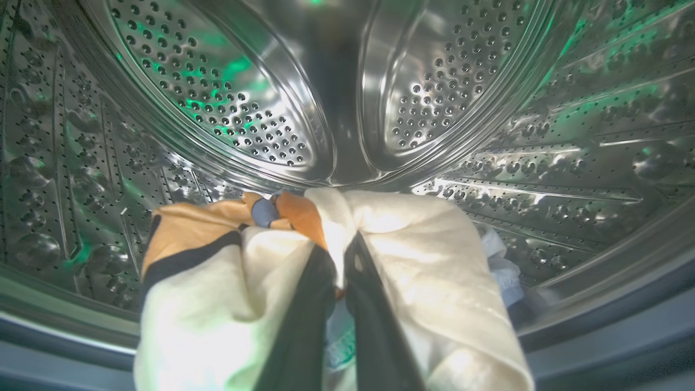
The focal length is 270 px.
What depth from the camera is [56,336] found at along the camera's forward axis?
0.433 ft

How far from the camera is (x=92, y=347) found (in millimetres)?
138

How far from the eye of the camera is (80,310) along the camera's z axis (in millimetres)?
154

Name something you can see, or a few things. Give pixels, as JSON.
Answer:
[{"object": "drum", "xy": [228, 103]}, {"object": "cream garment", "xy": [423, 255]}]

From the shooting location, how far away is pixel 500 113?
11.16 inches

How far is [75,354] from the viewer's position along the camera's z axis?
13.3 cm

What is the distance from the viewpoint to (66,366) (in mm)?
124
